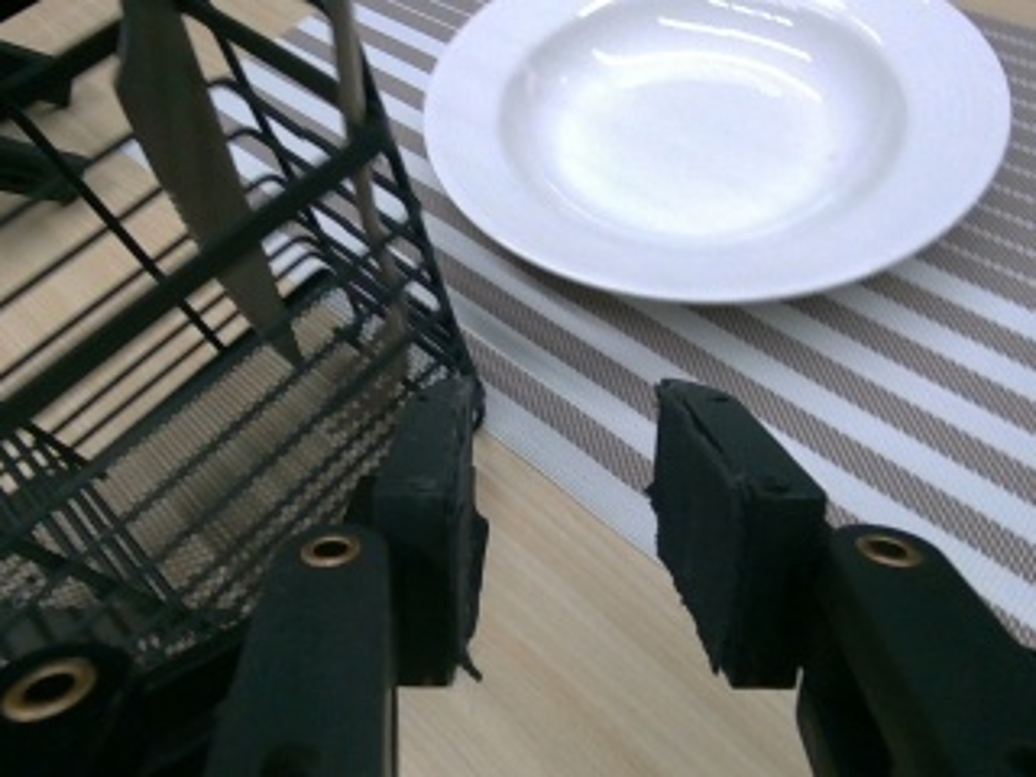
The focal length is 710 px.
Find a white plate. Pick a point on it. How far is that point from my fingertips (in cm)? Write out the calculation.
Where the fingertips would meet: at (559, 428), depth ≈ 11.2 cm
White plate: at (707, 150), depth ≈ 28.4 cm
Ahead = object depth - fingertip depth = 28.4 - 11.2 = 17.2 cm
Right of the fingertips ≈ 7.4 cm
Down from the fingertips ≈ -10.3 cm
Total distance = √(ahead² + right² + down²) = √(17.2² + 7.4² + (-10.3)²) = 21.4 cm
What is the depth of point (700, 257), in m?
0.233
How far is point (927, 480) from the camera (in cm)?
21.0
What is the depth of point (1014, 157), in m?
0.272
